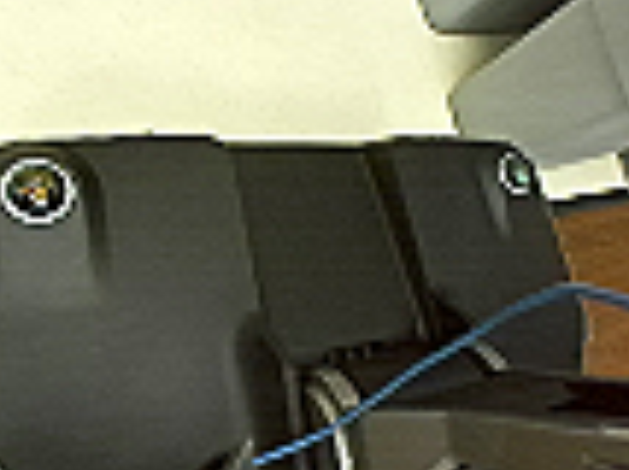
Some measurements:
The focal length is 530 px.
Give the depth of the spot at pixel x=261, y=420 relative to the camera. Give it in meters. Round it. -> Its depth is about 0.45 meters.
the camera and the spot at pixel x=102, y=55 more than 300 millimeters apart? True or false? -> True.
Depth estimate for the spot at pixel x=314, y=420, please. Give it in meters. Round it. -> The camera is 0.42 meters from the spot at pixel x=314, y=420.
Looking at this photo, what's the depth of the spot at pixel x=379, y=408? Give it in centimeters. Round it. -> Estimated at 37 centimeters.
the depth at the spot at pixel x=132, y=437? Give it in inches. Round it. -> Looks like 17 inches.
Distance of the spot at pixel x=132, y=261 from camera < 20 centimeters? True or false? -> False.
